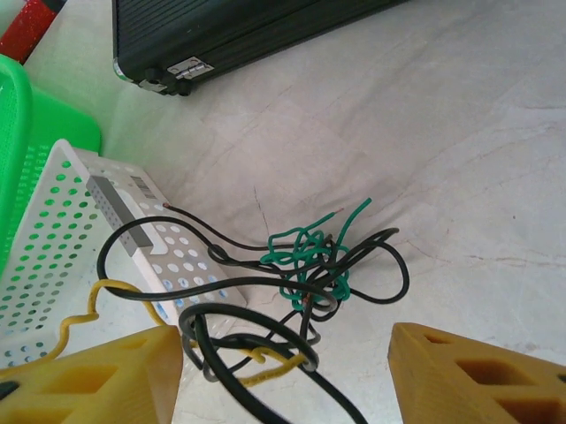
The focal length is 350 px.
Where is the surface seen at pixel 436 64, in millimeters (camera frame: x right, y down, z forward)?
(97, -92, 213)

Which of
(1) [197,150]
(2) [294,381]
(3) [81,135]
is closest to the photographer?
(2) [294,381]

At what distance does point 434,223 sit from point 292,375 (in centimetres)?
15.1

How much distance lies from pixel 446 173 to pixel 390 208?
3.9 cm

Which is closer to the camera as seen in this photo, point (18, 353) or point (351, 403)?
point (351, 403)

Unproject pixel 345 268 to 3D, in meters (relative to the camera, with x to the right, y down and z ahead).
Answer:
(0.043, 0.036, 0.225)

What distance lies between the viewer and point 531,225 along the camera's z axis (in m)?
0.184

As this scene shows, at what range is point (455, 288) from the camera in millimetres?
203

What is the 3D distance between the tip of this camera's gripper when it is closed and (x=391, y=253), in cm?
14.6

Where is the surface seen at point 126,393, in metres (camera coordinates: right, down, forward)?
(-0.028, 0.034, 0.064)

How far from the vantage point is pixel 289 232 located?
25.1cm

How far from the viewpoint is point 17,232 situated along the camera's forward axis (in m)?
0.330

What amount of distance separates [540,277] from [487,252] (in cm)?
2.7

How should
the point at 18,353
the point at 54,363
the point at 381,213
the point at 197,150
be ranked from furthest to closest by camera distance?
the point at 18,353
the point at 197,150
the point at 381,213
the point at 54,363

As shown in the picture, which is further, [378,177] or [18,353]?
[18,353]

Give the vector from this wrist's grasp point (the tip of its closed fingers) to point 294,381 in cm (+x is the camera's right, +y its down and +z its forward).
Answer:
(1.0, 9.0, 16.5)

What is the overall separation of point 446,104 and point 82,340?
44.6cm

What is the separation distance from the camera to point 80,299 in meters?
0.416

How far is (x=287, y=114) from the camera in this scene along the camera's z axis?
0.884 ft

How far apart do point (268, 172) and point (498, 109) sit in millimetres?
159

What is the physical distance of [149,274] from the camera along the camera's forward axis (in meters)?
0.223

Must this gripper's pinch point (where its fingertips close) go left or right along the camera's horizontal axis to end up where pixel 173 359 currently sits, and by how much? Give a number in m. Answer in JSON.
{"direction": "left", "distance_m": 0.029}

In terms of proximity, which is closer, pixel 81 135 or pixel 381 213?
pixel 381 213

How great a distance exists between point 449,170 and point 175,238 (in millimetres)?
208

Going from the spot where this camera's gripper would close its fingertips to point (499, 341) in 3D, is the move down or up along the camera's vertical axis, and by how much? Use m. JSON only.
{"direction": "down", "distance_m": 0.036}

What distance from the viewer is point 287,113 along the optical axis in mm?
269

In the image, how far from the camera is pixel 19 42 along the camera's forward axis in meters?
0.510
